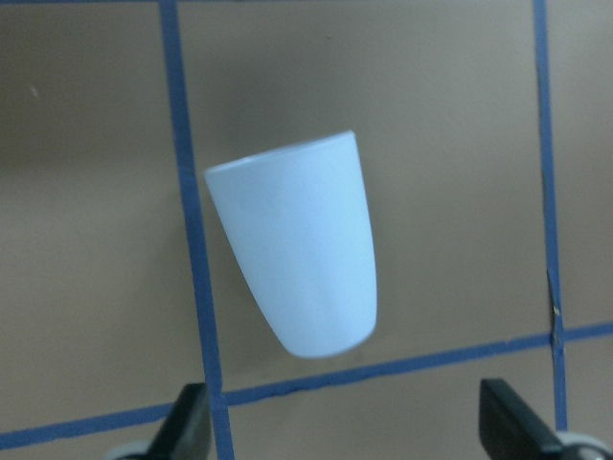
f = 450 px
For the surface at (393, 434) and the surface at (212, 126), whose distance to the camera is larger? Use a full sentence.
In terms of distance to the camera, between the surface at (393, 434) and the surface at (212, 126) the larger belongs to the surface at (393, 434).
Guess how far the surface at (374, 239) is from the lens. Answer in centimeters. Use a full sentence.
The camera's distance to the surface at (374, 239) comes out to 28.3 cm.
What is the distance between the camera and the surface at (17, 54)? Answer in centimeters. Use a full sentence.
From the lens, the surface at (17, 54) is about 23.3 cm away.
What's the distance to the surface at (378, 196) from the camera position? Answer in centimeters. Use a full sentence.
The camera sees the surface at (378, 196) at a depth of 28.2 cm.
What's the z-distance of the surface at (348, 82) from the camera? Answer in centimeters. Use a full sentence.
The z-distance from the camera to the surface at (348, 82) is 27.2 cm.
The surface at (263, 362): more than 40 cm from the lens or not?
no
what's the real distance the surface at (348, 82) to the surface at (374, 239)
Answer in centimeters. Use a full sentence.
Between the surface at (348, 82) and the surface at (374, 239), the distance is 9.8 cm.
